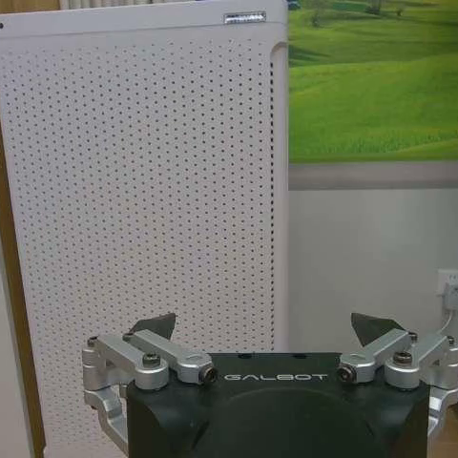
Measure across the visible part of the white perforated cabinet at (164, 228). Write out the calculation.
Real span ~ 54.1 cm
Edge pixels: (17, 239), (286, 219)
Apparent span = sqrt((286 - 17)**2 + (239 - 219)**2) = 270 px
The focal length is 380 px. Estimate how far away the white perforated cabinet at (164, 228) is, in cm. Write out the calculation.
Distance from the camera = focal length * real span / apparent span = 380 * 54.1 / 270 = 76.1 cm
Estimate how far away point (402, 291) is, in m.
1.215
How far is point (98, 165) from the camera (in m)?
0.700
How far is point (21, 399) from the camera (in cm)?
87.0
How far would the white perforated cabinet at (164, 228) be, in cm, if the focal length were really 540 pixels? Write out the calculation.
Distance from the camera = focal length * real span / apparent span = 540 * 54.1 / 270 = 108.2 cm
